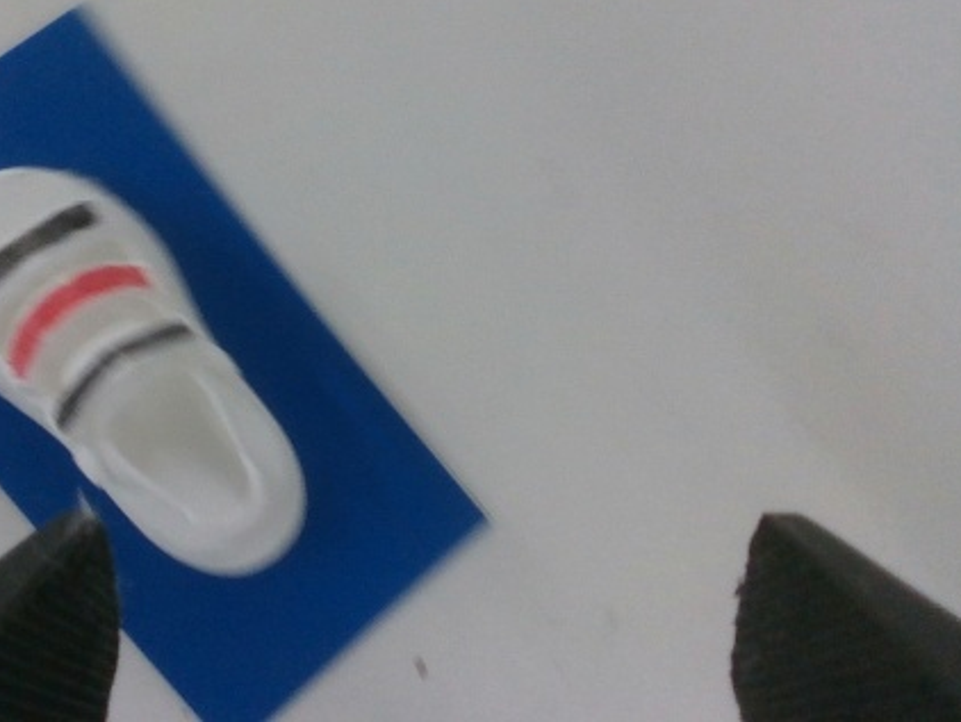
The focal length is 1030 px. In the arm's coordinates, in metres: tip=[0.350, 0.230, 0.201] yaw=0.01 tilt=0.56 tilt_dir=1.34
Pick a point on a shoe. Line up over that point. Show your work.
Shoe: pixel (71, 322)
Where the gripper would land: (302, 534)
Error right in the image: about -0.062 m
Error up in the image: about 0.053 m
Image right, in the arm's axes = (cos(yaw), sin(yaw)) = (cos(0.01), sin(0.01)) = (1.000, 0.010)
Image up, in the arm's axes = (-sin(yaw), cos(yaw)) = (-0.010, 1.000)
Move = error right * image right + error up * image up = -0.062 * (1.000, 0.010) + 0.053 * (-0.010, 1.000) = (-0.063, 0.052) m
New position = tip + move = (0.350, 0.230) + (-0.063, 0.052) = (0.287, 0.282) m
Length of the move = sqrt((-0.063)^2 + 0.052^2) = 0.082 m
Already lined up (within 0.02 m)? 0.082 >= 0.02, so no
